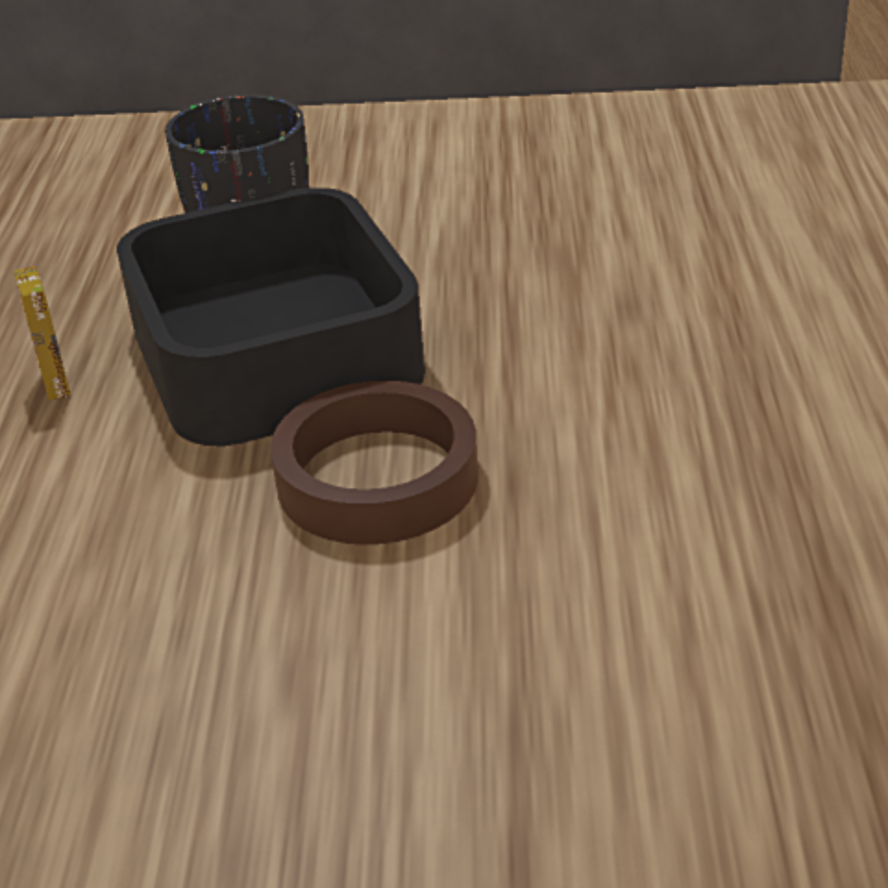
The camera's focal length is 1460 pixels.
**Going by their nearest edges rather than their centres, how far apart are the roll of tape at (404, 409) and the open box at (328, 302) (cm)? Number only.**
0.8

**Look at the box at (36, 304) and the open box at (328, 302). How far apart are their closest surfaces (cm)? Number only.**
4.3

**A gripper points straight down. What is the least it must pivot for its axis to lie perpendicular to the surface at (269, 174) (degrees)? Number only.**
89

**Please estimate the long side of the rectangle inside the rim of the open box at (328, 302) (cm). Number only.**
13.7

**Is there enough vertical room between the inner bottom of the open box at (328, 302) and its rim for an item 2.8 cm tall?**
yes

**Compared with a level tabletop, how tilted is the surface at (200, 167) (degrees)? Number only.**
89

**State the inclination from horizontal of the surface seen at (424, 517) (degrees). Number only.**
90

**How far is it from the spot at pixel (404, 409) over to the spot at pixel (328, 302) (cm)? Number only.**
12.7

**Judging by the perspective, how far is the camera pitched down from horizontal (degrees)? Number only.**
36

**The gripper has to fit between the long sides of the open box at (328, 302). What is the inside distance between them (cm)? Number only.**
12.0

